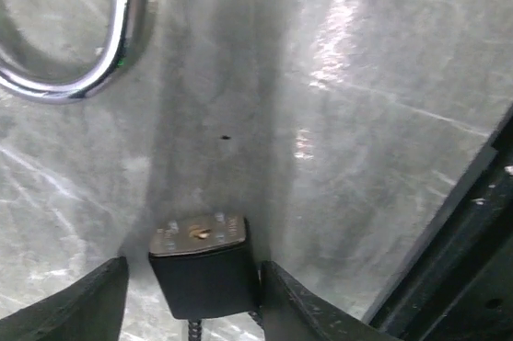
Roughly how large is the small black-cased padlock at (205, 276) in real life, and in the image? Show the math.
Physical span ≈ 3.6 cm
Edges: (195, 217), (212, 317)
Span in the image = sqrt((212 - 195)^2 + (317 - 217)^2) = 101 px
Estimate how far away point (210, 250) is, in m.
0.125
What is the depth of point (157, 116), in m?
0.117
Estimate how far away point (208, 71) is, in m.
0.110
